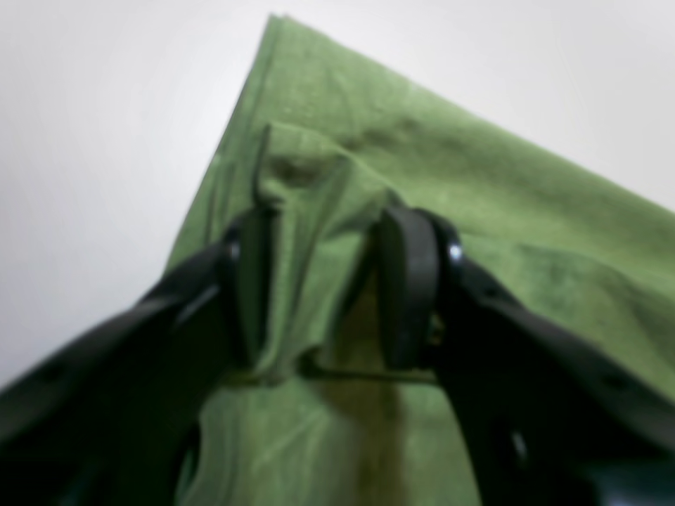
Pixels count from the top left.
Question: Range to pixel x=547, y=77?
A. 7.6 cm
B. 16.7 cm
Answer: B

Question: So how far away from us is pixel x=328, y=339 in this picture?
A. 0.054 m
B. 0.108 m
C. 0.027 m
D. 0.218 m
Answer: B

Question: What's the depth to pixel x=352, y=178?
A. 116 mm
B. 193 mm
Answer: A

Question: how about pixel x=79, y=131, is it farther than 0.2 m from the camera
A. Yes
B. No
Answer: B

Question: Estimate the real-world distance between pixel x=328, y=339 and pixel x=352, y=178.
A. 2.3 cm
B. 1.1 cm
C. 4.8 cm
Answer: C

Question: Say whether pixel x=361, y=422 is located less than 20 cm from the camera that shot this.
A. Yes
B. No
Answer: A

